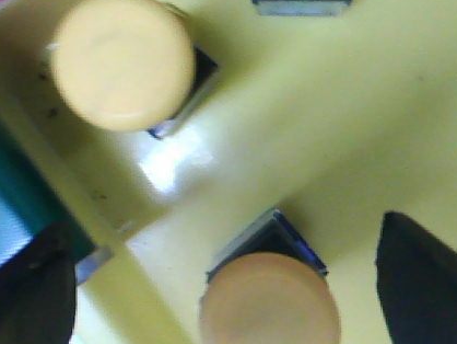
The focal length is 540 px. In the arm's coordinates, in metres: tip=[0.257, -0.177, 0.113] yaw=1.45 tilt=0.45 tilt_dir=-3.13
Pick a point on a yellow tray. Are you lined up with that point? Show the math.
Yellow tray: pixel (424, 103)
Where the gripper would land: (250, 212)
Error right in the picture ≈ 0.070 m
Error up in the picture ≈ 0.042 m
Picture right, in the arm's axes = (cos(yaw), sin(yaw)) = (cos(1.45), sin(1.45)) = (0.121, 0.993)
Picture up, in the arm's axes = (-sin(yaw), cos(yaw)) = (-0.993, 0.121)
Move = error right · picture right + error up · picture up = 0.070 · (0.121, 0.993) + 0.042 · (-0.993, 0.121) = (-0.033, 0.075) m
New position = tip + move = (0.257, -0.177) + (-0.033, 0.075) = (0.224, -0.102) m
Distance to move = √((-0.033)² + 0.075²) = 0.082 m
Lined up (within 0.02 m)? 0.082 ≥ 0.02, so no
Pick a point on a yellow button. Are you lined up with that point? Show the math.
Yellow button: pixel (122, 56)
Where the gripper would land: (250, 212)
Error right in the picture ≈ -0.030 m
Error up in the picture ≈ 0.050 m
Picture right, in the arm's axes = (cos(yaw), sin(yaw)) = (cos(1.45), sin(1.45)) = (0.121, 0.993)
Picture up, in the arm's axes = (-sin(yaw), cos(yaw)) = (-0.993, 0.121)
Move = error right · picture right + error up · picture up = -0.030 · (0.121, 0.993) + 0.050 · (-0.993, 0.121) = (-0.053, -0.024) m
New position = tip + move = (0.257, -0.177) + (-0.053, -0.024) = (0.204, -0.201) m
Distance to move = √((-0.053)² + (-0.024)²) = 0.058 m
Lined up (within 0.02 m)? 0.058 ≥ 0.02, so no
